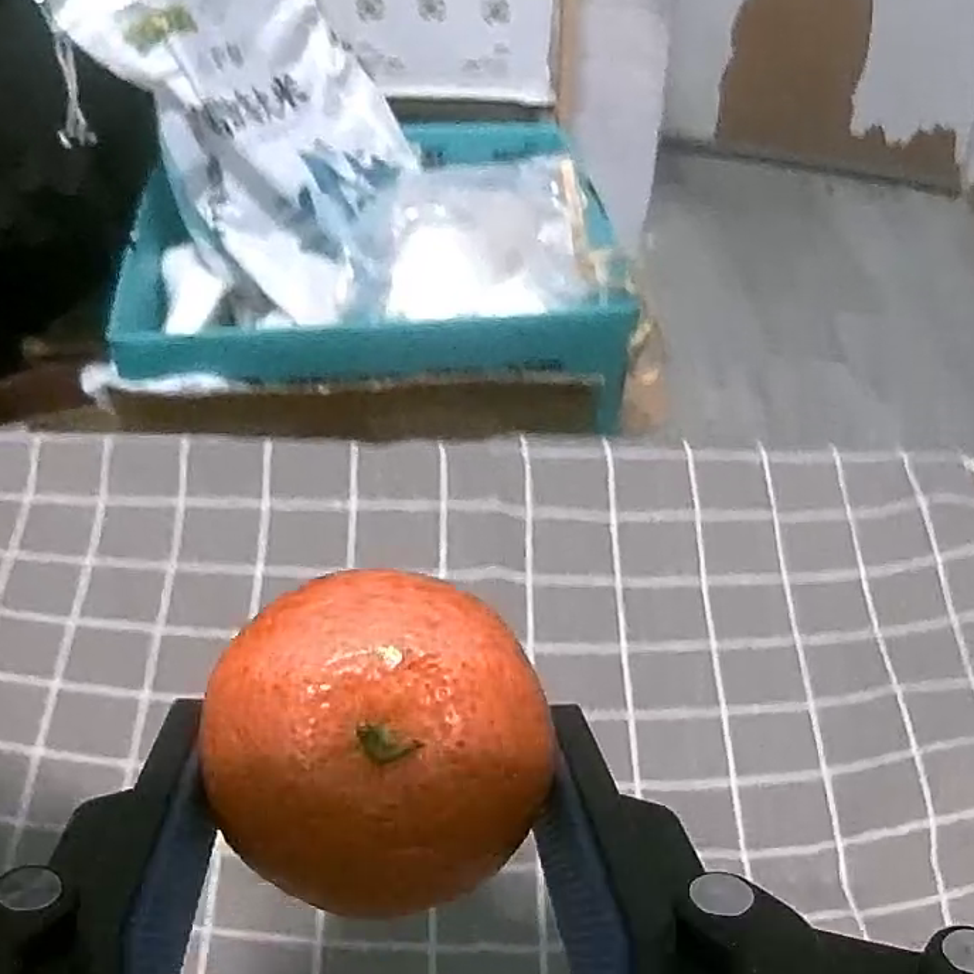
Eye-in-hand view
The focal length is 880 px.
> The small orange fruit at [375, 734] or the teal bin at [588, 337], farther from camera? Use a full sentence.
Of the small orange fruit at [375, 734] and the teal bin at [588, 337], the one with the larger depth is the teal bin.
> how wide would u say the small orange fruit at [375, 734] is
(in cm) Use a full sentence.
The true width of the small orange fruit at [375, 734] is 4 centimetres.
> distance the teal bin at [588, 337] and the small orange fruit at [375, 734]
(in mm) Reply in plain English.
Straight-line distance, the teal bin at [588, 337] to the small orange fruit at [375, 734]: 495 millimetres.
